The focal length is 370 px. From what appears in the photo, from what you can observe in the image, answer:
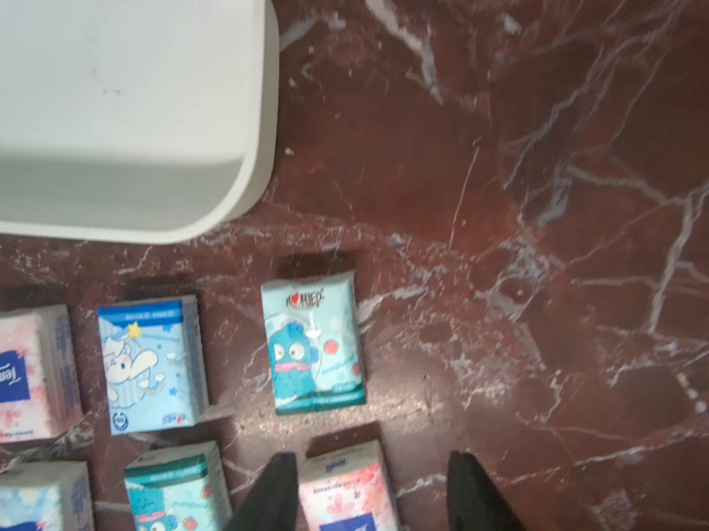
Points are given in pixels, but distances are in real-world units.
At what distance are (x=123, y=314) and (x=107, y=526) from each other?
15.4 centimetres

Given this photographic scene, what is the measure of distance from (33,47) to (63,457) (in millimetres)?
258

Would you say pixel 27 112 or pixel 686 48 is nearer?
pixel 686 48

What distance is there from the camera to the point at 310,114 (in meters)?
0.238

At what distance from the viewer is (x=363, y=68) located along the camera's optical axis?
0.764 feet

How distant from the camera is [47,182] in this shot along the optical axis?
0.252m

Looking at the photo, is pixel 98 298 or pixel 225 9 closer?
pixel 225 9

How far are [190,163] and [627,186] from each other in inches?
10.80

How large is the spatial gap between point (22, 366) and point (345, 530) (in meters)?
0.217

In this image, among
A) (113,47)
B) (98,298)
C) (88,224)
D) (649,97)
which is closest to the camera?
(88,224)

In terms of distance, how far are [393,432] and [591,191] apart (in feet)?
0.629

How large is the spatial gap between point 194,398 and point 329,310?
0.104 meters

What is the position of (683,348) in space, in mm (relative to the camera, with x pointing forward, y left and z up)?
(229, -208, -49)

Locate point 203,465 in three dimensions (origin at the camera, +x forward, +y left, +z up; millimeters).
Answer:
(240, 93, -115)

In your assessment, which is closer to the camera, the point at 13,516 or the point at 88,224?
the point at 88,224

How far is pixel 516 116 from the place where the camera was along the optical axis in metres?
0.227

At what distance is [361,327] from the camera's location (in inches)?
9.73

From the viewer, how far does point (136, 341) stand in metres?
0.232

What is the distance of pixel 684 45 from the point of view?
214 mm

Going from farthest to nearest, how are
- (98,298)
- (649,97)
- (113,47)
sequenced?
(98,298), (113,47), (649,97)

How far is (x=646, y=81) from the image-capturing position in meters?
0.218

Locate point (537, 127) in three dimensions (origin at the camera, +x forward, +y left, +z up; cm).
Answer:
(22.6, -11.4, 8.0)

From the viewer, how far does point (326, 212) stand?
0.243m
